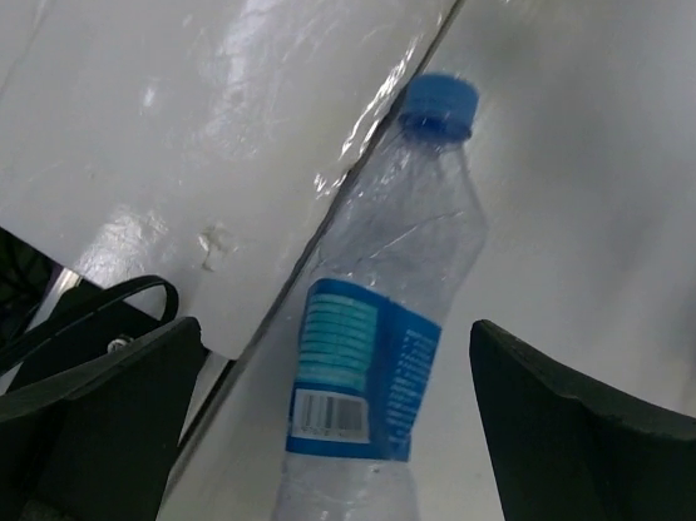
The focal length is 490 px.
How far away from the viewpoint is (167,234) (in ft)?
0.740

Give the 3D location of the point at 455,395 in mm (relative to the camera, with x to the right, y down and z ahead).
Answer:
(55, 69, 251)

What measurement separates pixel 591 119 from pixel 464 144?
0.066 meters

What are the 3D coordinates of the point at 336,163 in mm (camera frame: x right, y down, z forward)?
(-5, -45, 231)

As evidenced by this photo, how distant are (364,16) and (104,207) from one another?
0.146m

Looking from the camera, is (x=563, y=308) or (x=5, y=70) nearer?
(x=5, y=70)

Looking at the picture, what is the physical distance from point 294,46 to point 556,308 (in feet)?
0.594

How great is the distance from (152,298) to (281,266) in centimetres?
6.1

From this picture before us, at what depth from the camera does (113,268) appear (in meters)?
0.224

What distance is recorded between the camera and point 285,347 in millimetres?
241

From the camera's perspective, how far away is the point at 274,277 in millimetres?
233

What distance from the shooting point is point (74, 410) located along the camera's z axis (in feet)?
0.274

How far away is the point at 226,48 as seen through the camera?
22.0cm

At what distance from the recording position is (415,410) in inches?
8.47

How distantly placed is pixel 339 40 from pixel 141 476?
0.632 feet

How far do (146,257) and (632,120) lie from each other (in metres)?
0.246

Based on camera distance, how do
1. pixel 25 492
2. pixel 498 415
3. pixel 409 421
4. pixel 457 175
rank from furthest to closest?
pixel 457 175 → pixel 409 421 → pixel 498 415 → pixel 25 492

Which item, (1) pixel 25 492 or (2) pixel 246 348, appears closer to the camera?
(1) pixel 25 492

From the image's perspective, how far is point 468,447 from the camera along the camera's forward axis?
255 millimetres

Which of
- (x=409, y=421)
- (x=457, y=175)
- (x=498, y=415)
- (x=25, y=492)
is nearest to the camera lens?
(x=25, y=492)

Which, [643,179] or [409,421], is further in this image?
[643,179]

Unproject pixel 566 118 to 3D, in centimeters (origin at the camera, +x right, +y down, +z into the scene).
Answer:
(10.8, -7.0, 24.1)

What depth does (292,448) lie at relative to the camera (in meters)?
0.169
